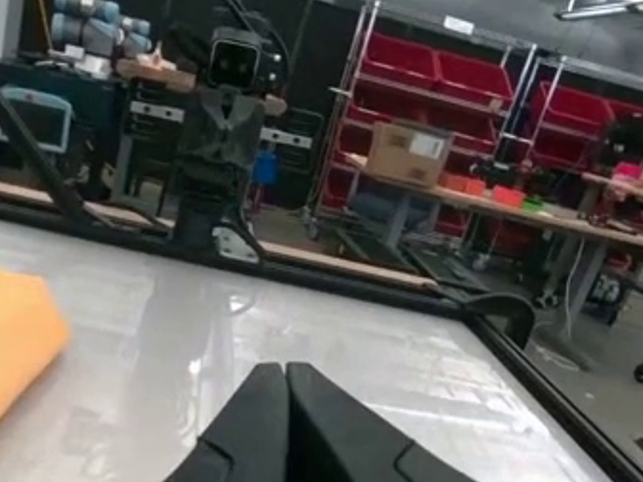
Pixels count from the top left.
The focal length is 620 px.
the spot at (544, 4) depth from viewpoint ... 4736 millimetres
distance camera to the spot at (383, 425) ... 80 millimetres
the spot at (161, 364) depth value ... 479 millimetres
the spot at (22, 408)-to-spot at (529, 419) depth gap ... 231 millimetres
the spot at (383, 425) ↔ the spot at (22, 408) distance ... 359 millimetres
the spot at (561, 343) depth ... 3611 millimetres
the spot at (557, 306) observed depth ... 3885 millimetres
